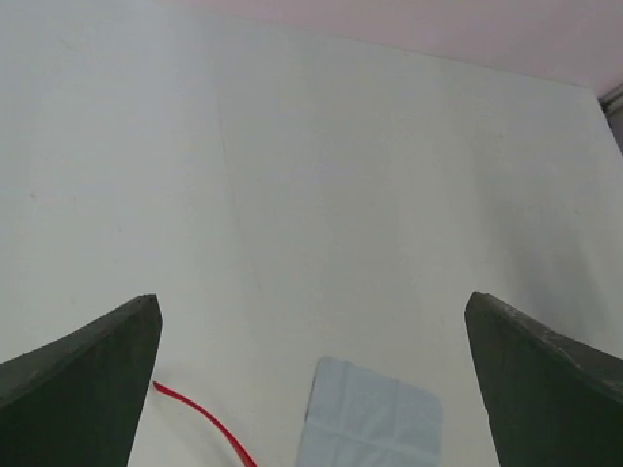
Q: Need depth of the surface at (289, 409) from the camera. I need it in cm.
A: 44.8 cm or so.
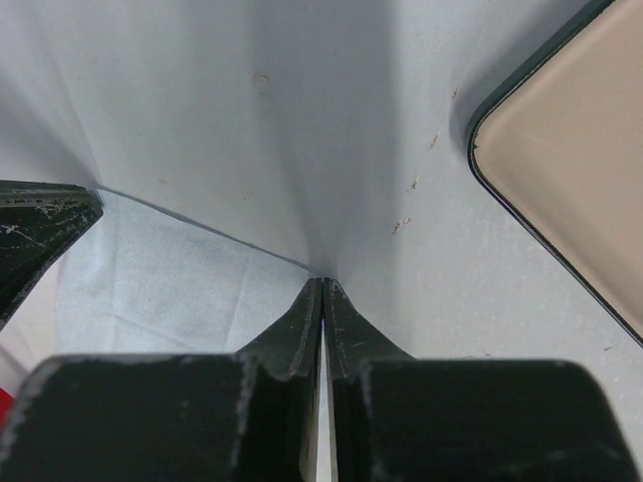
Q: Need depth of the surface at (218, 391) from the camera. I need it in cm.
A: 3.3 cm or so.
